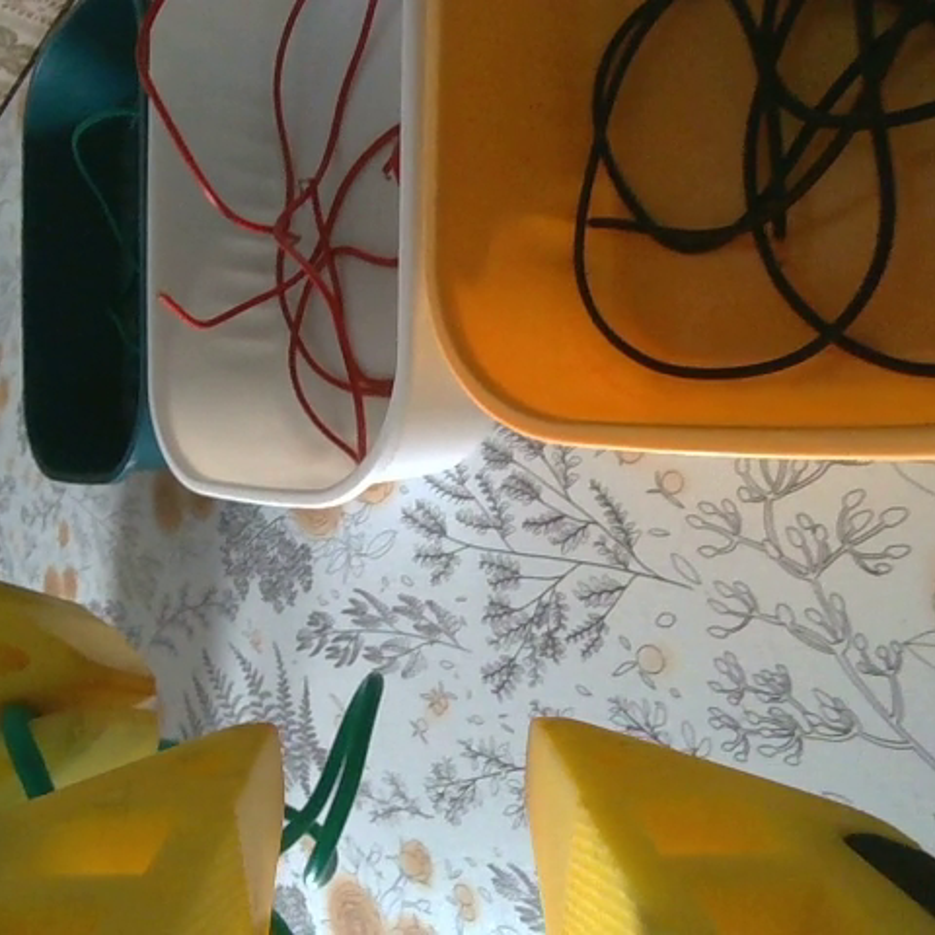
What distance is the orange bin located at (513,63) from the robot's fingertips?
0.201 m.
Left of the end effector or right of it, where's the shallow white plastic bin located at (240,439)?
Left.
Question for the scene: gripper goes 0.5 m ahead in its facing direction — is the shallow white plastic bin located at (240,439) still beyond it?
No.
